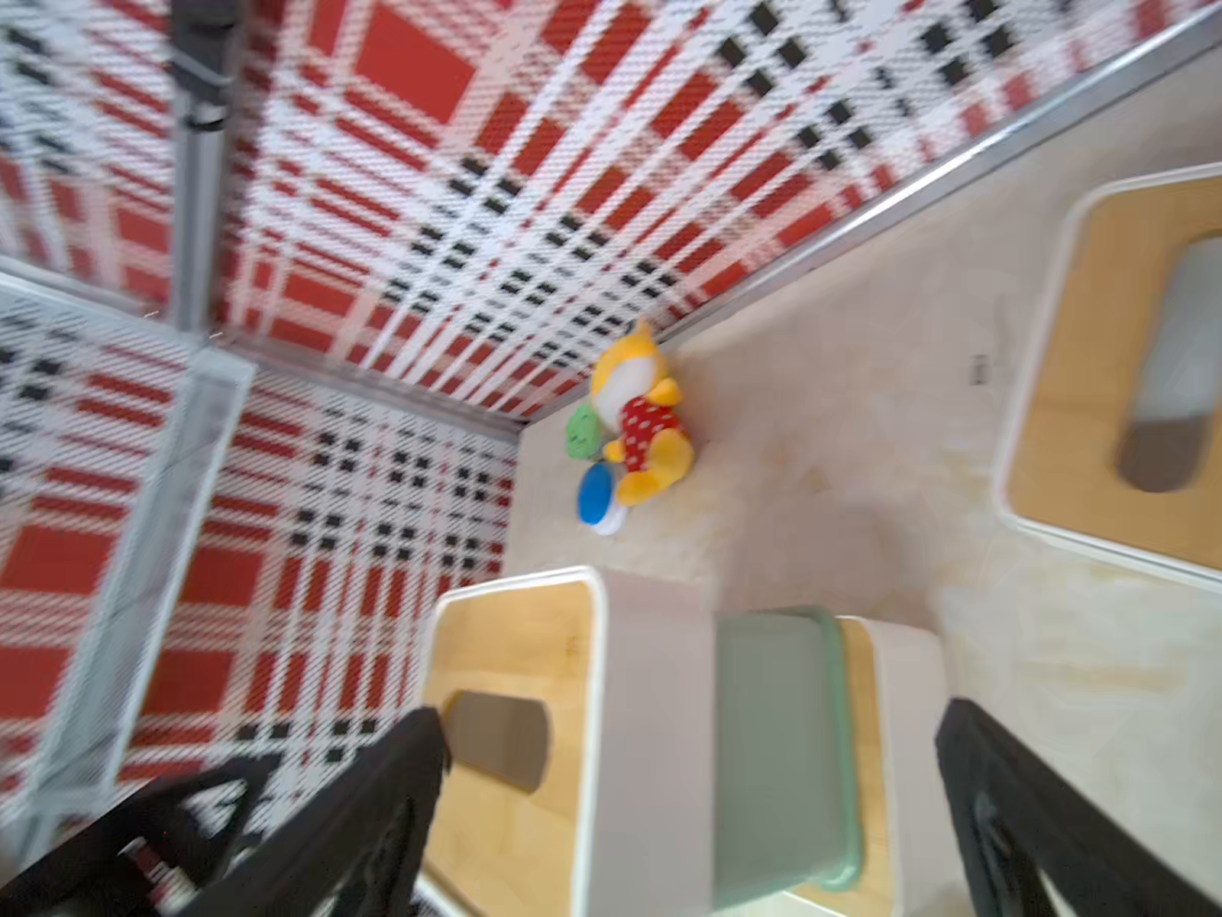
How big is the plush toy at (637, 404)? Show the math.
Actual size: about 16.4 cm
Opposite edges: (621, 339), (659, 492)
Size in pixels = sqrt((659 - 621)^2 + (492 - 339)^2) = 158 px
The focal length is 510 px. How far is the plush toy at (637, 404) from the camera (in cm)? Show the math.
Distance = focal length * actual size / size in pixels = 510 * 16.4 / 158 = 52.9 cm
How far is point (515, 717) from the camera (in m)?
0.213
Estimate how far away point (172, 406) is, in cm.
65.4
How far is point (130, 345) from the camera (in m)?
0.640
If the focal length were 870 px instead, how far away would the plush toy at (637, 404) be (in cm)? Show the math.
Distance = focal length * actual size / size in pixels = 870 * 16.4 / 158 = 90.3 cm
